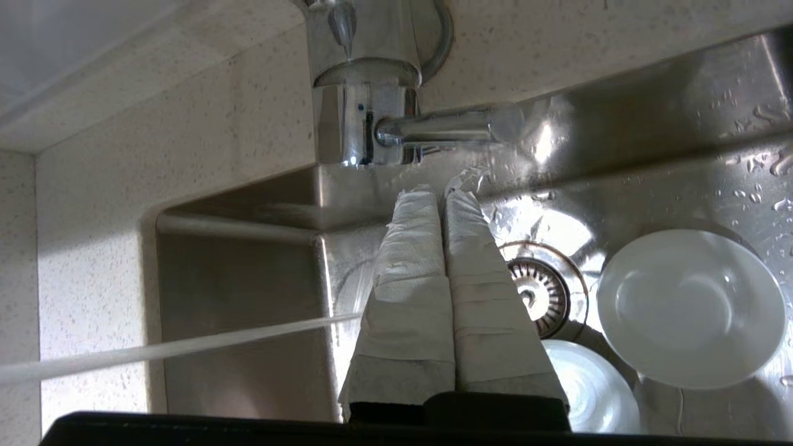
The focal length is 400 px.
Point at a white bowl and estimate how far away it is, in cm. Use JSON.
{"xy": [689, 293], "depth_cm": 32.5}
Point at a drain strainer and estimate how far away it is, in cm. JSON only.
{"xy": [543, 292], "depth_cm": 39.3}
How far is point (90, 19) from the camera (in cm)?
24.4
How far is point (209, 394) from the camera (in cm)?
35.1
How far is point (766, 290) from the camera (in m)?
0.283
